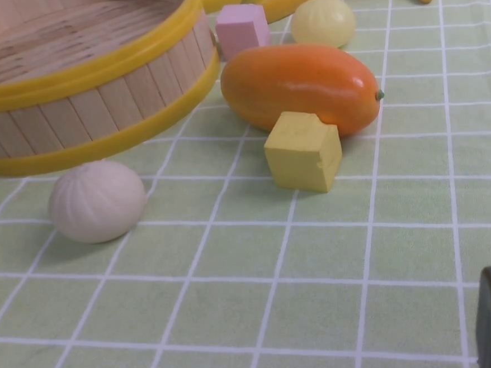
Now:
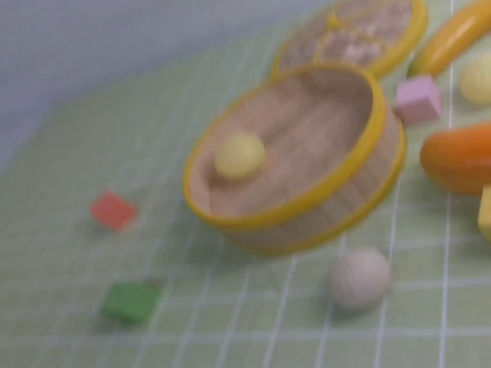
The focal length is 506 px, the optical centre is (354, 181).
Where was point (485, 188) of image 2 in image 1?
[283, 113]
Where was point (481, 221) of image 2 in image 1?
[267, 145]
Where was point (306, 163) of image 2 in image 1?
[80, 64]
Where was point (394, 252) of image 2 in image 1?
[159, 182]
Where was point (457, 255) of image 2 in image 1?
[235, 193]
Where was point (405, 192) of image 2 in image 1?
[197, 122]
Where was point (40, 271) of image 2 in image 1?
out of view
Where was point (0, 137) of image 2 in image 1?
out of view
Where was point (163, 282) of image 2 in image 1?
out of view
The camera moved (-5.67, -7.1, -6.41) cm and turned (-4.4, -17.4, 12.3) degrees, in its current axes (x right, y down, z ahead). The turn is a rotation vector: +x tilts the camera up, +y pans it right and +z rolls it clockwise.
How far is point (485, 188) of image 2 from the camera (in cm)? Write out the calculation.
Match in image 1: (283, 113)
Lens distortion: small
Corrected for the turn = (283, 113) rotated by (4.4, 17.4, -12.3) degrees = (419, 73)
Shift in y = 73 − 188 = -115 px
Pixels from centre = 73 − 181 = -108 px
Depth = (focal length × move down − pixels from centre × move ahead) ÷ shift = (506 × (-7.1) − (-108) × (-6.41)) ÷ (-115) = (-3592.6 − 692.28) ÷ (-115) = -4284.88 ÷ (-115) = 37.3 cm
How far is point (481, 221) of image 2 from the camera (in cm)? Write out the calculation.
Match in image 1: (267, 145)
Lens distortion: small
Corrected for the turn = (267, 145) rotated by (4.4, 17.4, -12.3) degrees = (411, 109)
Shift in y = 109 − 221 = -112 px
Pixels from centre = 109 − 181 = -72 px
Depth = (focal length × move down − pixels from centre × move ahead) ÷ shift = (506 × (-7.1) − (-72) × (-6.41)) ÷ (-112) = (-3592.6 − 461.52) ÷ (-112) = -4054.12 ÷ (-112) = 36.2 cm
